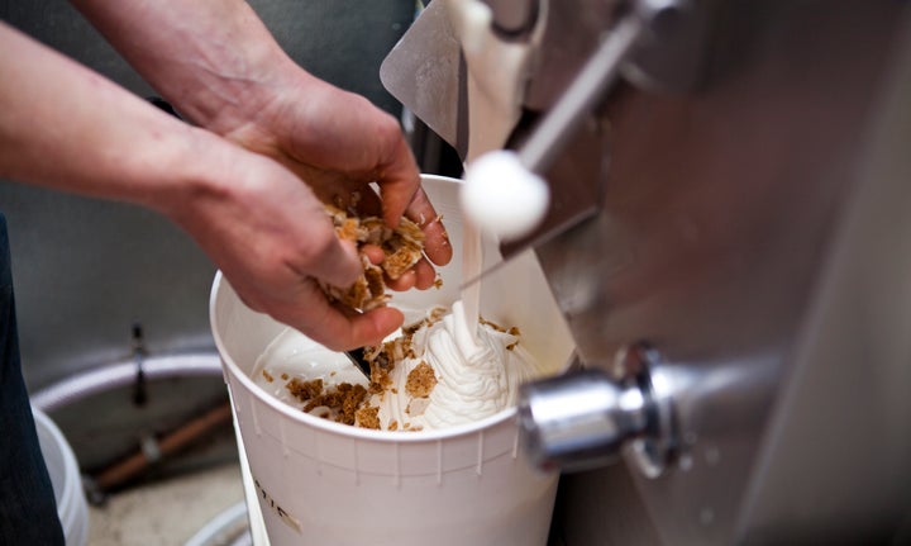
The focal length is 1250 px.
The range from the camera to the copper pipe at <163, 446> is 132 cm.
